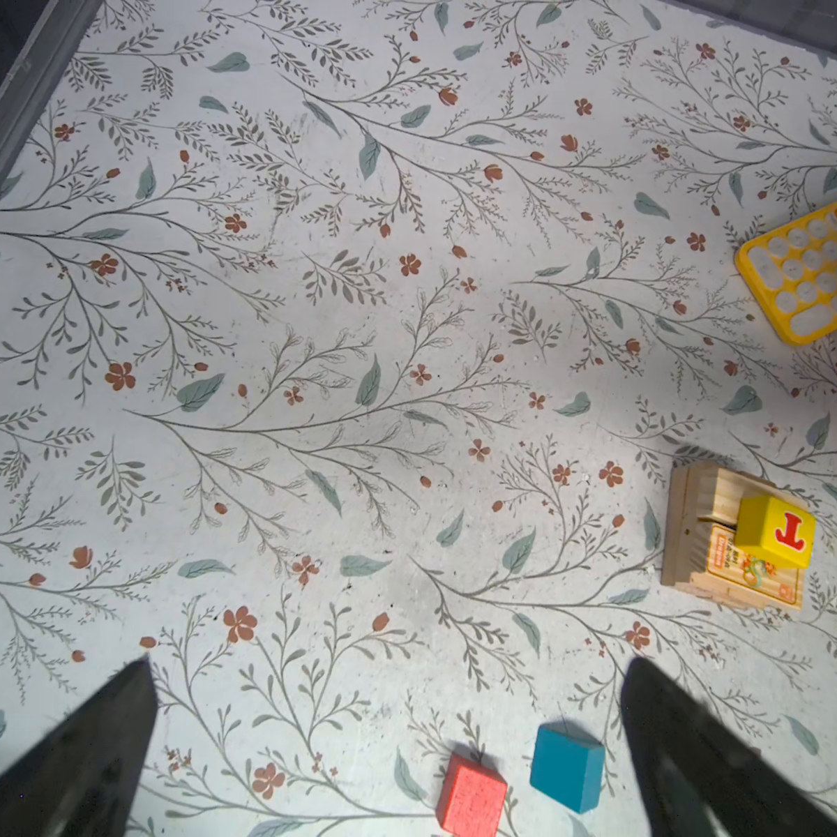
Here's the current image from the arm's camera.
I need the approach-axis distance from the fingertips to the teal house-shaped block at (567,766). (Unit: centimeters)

9.2 cm along the approach axis.

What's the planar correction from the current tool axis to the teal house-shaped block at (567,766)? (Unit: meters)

Move 0.103 m to the right and 0.193 m down.

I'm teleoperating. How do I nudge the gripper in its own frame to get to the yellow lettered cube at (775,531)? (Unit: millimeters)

In the end effector's own frame, reaching the yellow lettered cube at (775,531) takes a move of 216 mm to the right, 80 mm down and 141 mm forward.

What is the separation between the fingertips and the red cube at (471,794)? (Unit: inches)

About 8.6 in from the red cube at (471,794).

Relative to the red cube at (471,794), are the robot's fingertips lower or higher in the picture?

The robot's fingertips are higher in the picture.

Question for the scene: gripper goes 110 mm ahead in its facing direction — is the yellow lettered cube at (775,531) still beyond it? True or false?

true

